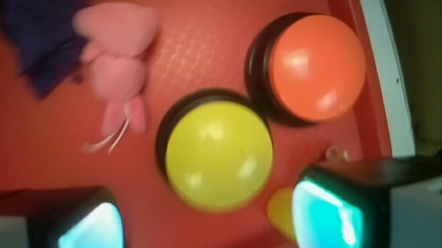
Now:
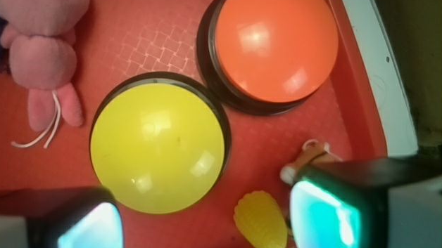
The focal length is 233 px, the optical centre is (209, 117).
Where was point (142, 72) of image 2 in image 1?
[200, 85]
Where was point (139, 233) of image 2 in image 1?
[188, 220]
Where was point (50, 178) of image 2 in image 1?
[114, 174]
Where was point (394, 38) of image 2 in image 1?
[404, 63]
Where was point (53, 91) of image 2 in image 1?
[127, 102]
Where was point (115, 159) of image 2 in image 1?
[189, 163]
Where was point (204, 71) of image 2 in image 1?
[252, 87]
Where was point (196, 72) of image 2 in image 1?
[243, 87]
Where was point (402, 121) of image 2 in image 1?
[404, 132]
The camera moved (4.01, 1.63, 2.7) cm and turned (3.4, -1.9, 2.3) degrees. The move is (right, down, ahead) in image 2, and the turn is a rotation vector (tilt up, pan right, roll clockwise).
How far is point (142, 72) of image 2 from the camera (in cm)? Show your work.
In image 1: (200, 85)
Lens distortion: small
Corrected for the turn = (200, 85) rotated by (-3.4, 1.9, -2.3) degrees = (207, 99)
Parallax in x = 207 - 142 = 65 px
Pixels from centre = 207 - 209 = -2 px
Depth = (focal length × move right - pixels from centre × move ahead) / parallax = (233 × 4.01 - (-2) × 2.7) / 65 = (934.33 - (-5.4)) / 65 = 939.73 / 65 = 14.5 cm
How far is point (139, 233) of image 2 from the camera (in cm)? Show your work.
In image 1: (188, 220)
Lens distortion: small
Corrected for the turn = (188, 220) rotated by (-3.4, 1.9, -2.3) degrees = (200, 237)
Parallax in x = 200 - 139 = 61 px
Pixels from centre = 200 - 209 = -9 px
Depth = (focal length × move right - pixels from centre × move ahead) / parallax = (233 × 4.01 - (-9) × 2.7) / 61 = (934.33 - (-24.3)) / 61 = 958.63 / 61 = 15.7 cm
